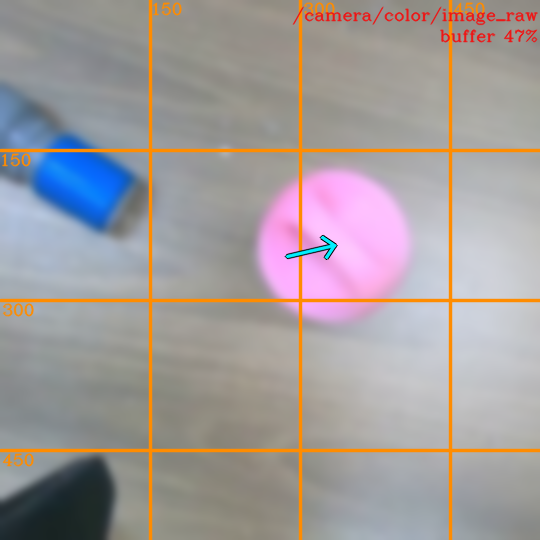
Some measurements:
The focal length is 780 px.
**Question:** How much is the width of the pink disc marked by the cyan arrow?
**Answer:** around 0.042 meters

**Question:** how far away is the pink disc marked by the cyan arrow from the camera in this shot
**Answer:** around 0.201 meters

